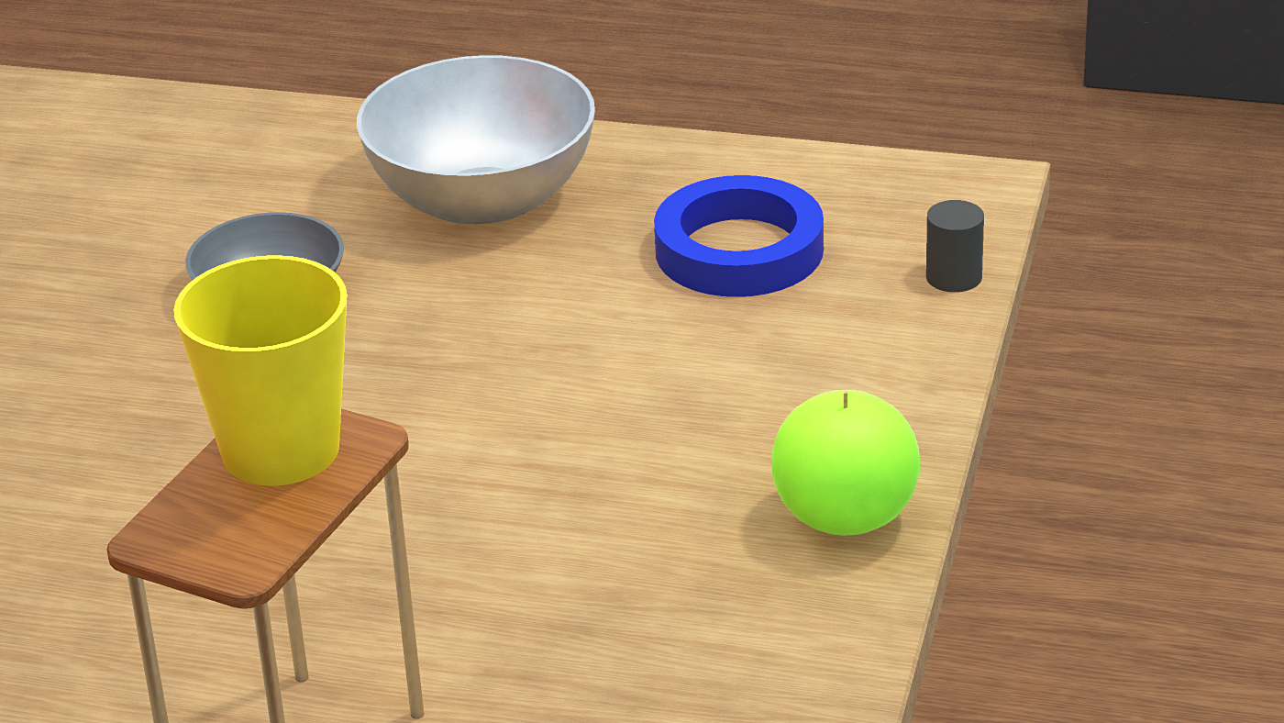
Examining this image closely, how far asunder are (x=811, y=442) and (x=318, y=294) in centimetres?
33.0

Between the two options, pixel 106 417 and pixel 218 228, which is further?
pixel 218 228

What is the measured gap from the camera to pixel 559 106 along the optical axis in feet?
6.608

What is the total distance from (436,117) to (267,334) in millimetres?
589

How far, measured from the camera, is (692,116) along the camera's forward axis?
350.1 centimetres

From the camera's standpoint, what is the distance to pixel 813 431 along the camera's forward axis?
1.644m

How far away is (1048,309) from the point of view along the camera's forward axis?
3.137m

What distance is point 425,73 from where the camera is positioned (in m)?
2.022

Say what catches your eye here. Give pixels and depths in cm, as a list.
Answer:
- bowl (477, 135): 203.7 cm

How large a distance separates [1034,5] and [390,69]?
0.807 meters

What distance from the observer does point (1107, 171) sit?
11.033ft

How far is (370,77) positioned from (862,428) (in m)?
2.058

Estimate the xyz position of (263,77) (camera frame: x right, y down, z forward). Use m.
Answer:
(-0.464, -0.348, 3.622)

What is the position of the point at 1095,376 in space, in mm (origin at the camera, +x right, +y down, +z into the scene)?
(466, 16, 3034)

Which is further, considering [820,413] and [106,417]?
[106,417]

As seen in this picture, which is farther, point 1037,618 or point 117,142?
point 1037,618

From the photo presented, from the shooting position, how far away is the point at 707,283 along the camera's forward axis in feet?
6.193

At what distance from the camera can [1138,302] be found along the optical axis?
314.2 centimetres
